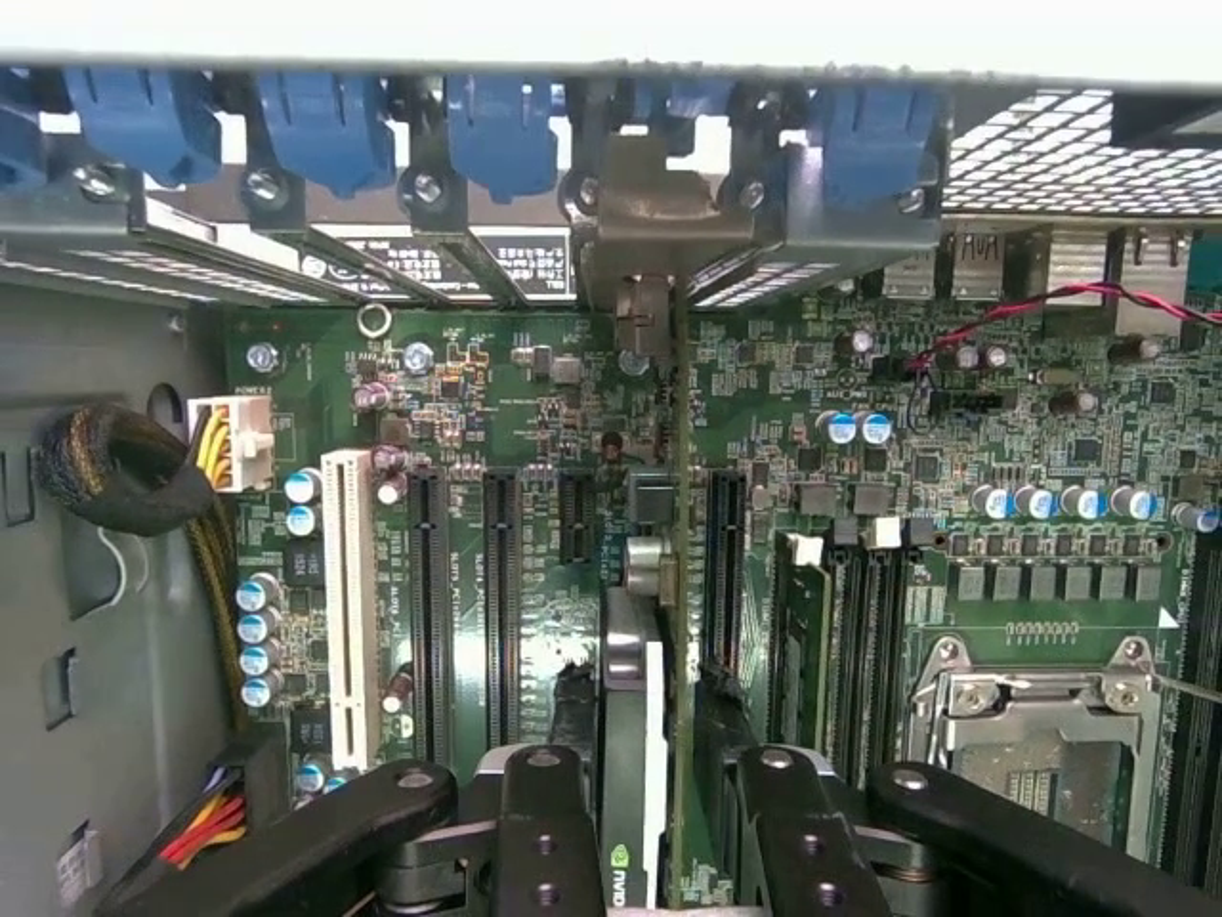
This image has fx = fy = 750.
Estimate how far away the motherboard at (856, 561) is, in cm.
21.5
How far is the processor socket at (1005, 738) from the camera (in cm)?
23.0
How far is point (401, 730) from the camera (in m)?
0.214
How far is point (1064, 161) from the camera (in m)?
0.128
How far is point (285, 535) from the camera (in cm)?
20.6
